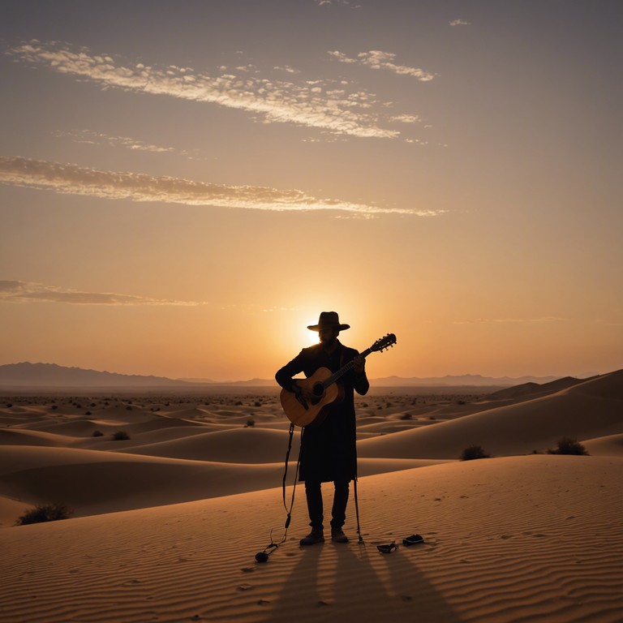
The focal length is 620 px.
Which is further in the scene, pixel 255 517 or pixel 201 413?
pixel 201 413

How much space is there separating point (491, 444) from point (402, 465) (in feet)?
23.5

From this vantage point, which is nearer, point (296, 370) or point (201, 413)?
point (296, 370)

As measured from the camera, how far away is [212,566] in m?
6.31

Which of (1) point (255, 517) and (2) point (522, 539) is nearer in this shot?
(2) point (522, 539)

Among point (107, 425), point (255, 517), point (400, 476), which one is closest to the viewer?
point (255, 517)

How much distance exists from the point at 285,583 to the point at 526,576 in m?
2.13

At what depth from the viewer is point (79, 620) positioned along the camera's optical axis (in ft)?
16.5

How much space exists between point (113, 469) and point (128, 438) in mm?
12624

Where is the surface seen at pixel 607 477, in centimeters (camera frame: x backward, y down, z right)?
(-1081, 288, 514)

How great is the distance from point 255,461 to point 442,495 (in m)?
16.8

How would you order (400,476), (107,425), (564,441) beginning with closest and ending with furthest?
(400,476)
(564,441)
(107,425)

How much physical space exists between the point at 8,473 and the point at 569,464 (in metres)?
15.1

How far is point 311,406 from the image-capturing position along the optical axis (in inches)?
269

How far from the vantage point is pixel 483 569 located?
5.69 m

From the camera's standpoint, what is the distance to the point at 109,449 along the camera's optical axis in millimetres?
27406

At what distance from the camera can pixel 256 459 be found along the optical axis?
26359 millimetres

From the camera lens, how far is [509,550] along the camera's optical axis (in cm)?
633

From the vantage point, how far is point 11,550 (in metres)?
8.27

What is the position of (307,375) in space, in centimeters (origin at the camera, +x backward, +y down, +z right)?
(-728, 75, -5)

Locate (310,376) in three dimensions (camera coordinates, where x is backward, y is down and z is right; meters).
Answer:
(-7.11, 0.75, -0.01)

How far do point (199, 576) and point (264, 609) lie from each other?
50.5 inches

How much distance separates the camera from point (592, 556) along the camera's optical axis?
19.8ft
